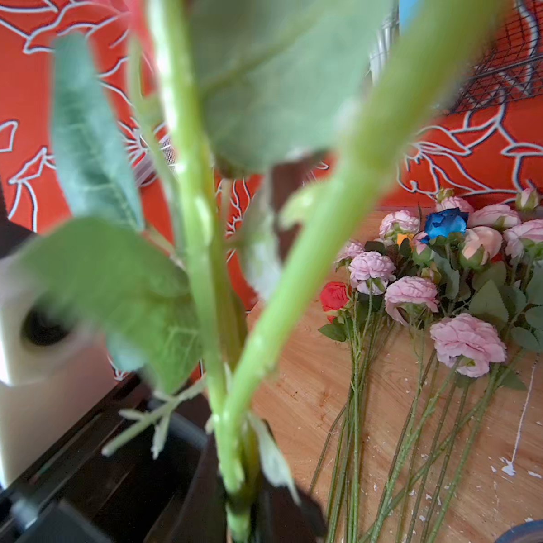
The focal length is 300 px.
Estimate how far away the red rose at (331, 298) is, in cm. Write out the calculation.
Actual size ≈ 6.4 cm
Opposite edges: (323, 309), (345, 284)
Size in pixels = √((345 − 323)² + (309 − 284)²) = 33 px
Distance from the camera = focal length × actual size ÷ size in pixels = 300 × 6.4 ÷ 33 = 58.2 cm
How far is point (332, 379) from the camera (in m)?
0.541
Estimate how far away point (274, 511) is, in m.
0.061
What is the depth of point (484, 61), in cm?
41.9
